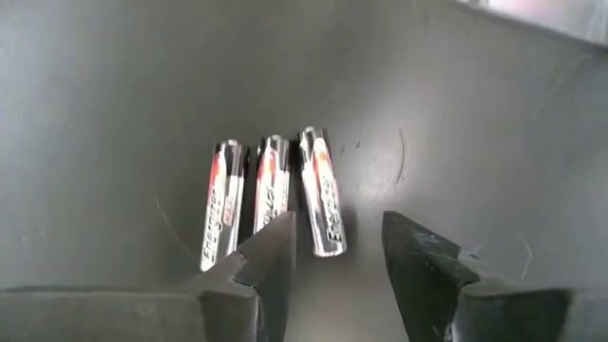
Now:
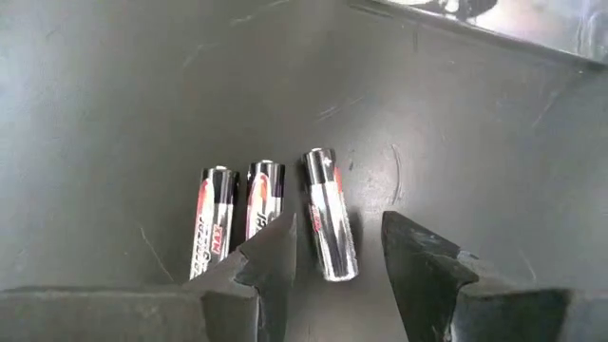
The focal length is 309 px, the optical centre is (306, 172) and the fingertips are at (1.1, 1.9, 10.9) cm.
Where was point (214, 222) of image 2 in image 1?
[226, 194]
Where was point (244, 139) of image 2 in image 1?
[256, 111]
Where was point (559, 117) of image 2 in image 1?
[564, 102]
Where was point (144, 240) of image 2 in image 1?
[159, 212]
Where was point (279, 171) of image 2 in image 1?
[288, 146]
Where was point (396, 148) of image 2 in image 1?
[402, 128]
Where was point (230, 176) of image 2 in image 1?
[241, 150]
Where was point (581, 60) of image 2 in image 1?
[591, 44]
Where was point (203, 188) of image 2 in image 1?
[216, 161]
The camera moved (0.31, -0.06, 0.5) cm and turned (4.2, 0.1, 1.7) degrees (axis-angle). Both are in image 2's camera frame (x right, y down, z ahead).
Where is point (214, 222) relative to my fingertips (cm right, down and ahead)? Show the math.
In image 1: (226, 194)
Lens distortion: small
With the camera's turn undone = (226, 194) rotated by (-4.2, -0.1, -1.7) degrees = (226, 219)
Shift in x = 226 − 214 = 12 px
Pixels from centre = 226 − 306 = -80 px
Depth = (focal length × move right − pixels from centre × move ahead) / shift = (309 × 0.31 − (-80) × 0.5) / 12 = (95.79 − (-40)) / 12 = 135.79 / 12 = 11.3 cm
Right of the camera = (x − centre x) × depth / focal length = (214 − 306) × 11.3 / 309 = -3.4 cm
Down from the camera = (y − centre y) × depth / focal length = (222 − 172) × 11.3 / 309 = 1.8 cm
From the fingertips = (right, down, depth) − fingertips = (-3.4, 1.8, 11.3) − (1.1, 1.9, 10.9) = (-4.5, -0.1, 0.4) cm
Between the fingers? maybe
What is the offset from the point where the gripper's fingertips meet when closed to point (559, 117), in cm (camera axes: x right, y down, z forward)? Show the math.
In image 1: (564, 102)
Lens distortion: small
With the camera's turn undone = (564, 102) rotated by (-4.2, -0.1, -1.7) degrees = (558, 118)
Shift in x = 558 − 559 = -1 px, too small to triangulate
Depth by eye ≈ 15.6 cm
Right of the camera = (x − centre x) × depth / focal length = (559 − 306) × 15.6 / 309 = 12.8 cm
Down from the camera = (y − centre y) × depth / focal length = (117 − 172) × 15.6 / 309 = -2.8 cm
From the fingertips = (right, down, depth) − fingertips = (12.8, -2.8, 15.6) − (1.1, 1.9, 10.9) = (11.7, -4.7, 4.7) cm
Between the fingers? no
